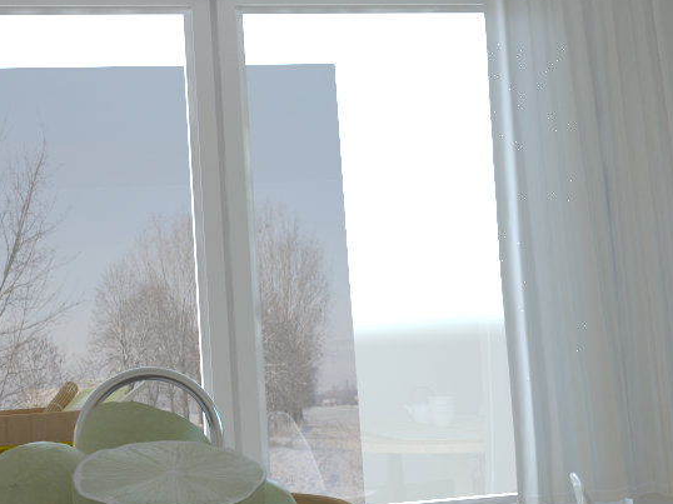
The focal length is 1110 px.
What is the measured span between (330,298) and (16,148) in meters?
1.18

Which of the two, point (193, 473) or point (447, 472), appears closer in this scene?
point (193, 473)

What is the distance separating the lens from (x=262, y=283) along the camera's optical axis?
3802mm

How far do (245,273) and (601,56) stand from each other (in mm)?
1490

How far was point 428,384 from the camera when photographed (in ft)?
12.8

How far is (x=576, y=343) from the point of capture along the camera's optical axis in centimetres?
382

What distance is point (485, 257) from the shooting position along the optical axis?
400 cm

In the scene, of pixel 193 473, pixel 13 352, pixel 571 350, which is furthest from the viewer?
pixel 571 350

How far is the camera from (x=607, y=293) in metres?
3.88

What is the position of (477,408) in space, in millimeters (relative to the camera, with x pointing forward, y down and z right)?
(3935, 550, 493)

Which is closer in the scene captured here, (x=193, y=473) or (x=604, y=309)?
(x=193, y=473)

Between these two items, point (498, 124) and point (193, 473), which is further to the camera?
point (498, 124)

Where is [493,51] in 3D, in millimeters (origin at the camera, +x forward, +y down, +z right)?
(3961, -711, 556)

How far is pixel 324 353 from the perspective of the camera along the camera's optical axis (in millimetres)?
3828

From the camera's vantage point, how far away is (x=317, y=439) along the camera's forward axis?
379cm

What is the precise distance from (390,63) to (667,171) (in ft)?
3.49

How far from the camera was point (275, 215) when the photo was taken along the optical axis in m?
3.84

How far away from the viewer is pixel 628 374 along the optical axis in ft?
12.7

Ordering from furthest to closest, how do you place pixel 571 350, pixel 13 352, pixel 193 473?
1. pixel 571 350
2. pixel 13 352
3. pixel 193 473

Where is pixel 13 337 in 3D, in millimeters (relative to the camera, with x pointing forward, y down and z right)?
(3593, 280, -1064)

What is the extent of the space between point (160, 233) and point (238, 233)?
0.26m

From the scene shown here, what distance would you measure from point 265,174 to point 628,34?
4.64 ft

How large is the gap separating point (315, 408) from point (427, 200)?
0.84m
